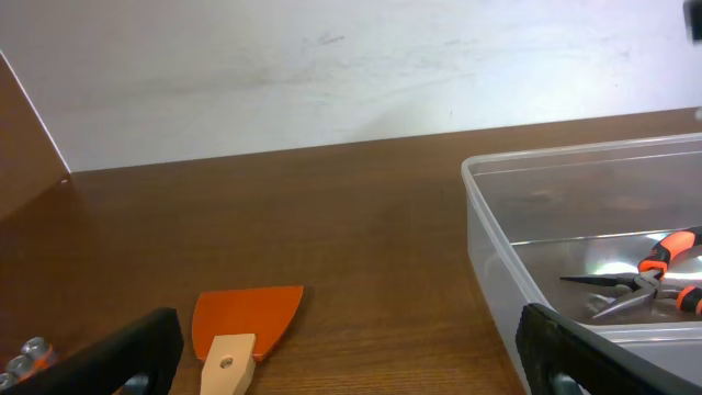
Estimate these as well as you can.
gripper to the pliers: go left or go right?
Right.
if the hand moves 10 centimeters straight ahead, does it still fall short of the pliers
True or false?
True.
